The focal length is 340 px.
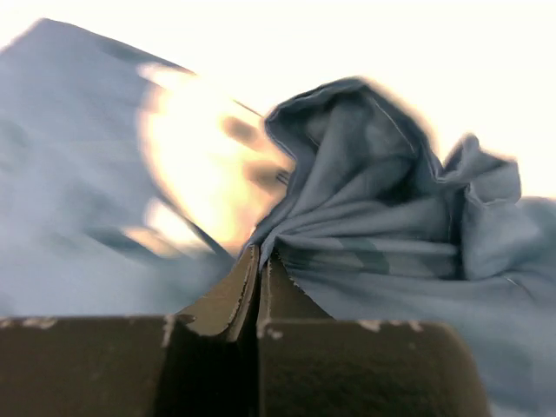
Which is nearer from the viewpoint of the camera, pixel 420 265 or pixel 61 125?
pixel 420 265

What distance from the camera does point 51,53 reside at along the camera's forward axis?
0.290m

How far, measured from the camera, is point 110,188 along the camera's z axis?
257 millimetres

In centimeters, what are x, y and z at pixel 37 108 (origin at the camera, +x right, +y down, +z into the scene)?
(-19.7, -8.7, 27.8)

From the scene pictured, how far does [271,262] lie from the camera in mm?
119

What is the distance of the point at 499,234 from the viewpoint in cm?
18.5

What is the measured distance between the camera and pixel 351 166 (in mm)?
193

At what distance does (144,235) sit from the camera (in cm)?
24.5

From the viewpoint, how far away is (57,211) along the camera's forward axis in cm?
25.3

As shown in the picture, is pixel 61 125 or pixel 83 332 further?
pixel 61 125

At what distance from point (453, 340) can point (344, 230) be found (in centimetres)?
14.7

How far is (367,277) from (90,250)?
192mm

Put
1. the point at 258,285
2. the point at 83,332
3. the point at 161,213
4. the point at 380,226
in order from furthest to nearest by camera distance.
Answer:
the point at 161,213 > the point at 380,226 > the point at 258,285 > the point at 83,332

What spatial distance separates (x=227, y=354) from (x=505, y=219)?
0.633 feet

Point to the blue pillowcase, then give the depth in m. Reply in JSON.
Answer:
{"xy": [391, 217], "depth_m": 0.184}

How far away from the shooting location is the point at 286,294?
91mm

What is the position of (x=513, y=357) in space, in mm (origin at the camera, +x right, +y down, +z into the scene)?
(129, 78, 184)

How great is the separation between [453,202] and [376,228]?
5.0cm
